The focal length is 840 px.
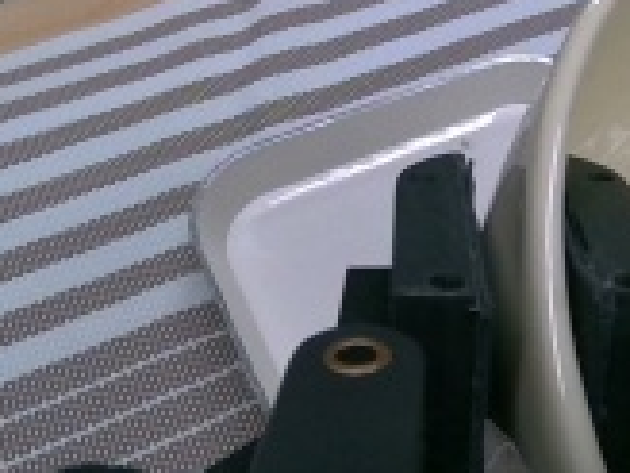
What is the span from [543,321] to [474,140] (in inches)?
9.02

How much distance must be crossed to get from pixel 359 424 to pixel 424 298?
0.016 m

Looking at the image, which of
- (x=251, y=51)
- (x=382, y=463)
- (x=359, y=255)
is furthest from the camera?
(x=251, y=51)

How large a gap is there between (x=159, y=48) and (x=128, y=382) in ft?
0.470

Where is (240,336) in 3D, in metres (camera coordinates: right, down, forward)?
(-0.020, 0.027, 0.239)

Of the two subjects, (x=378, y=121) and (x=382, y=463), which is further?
(x=378, y=121)

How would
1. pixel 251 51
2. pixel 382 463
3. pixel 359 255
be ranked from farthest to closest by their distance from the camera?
1. pixel 251 51
2. pixel 359 255
3. pixel 382 463

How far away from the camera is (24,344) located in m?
0.262

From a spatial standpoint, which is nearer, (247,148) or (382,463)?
(382,463)

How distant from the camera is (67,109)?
0.316 m

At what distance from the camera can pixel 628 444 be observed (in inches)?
2.80

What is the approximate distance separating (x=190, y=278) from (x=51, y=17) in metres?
0.162

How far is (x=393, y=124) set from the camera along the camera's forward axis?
0.963ft

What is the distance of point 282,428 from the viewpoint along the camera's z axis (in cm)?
6.3

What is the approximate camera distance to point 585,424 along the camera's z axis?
2.69 inches

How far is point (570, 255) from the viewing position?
7.7 cm

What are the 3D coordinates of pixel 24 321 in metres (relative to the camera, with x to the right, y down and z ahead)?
(-0.086, 0.025, 0.266)

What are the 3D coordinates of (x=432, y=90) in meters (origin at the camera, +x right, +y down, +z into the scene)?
(0.042, -0.052, 0.293)

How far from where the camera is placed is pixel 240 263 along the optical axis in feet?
0.893

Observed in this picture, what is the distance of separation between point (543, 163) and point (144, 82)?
26.2 centimetres

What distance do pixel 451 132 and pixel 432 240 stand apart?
22.3 centimetres

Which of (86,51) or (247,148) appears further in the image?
(86,51)

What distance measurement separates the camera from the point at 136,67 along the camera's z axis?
328 mm
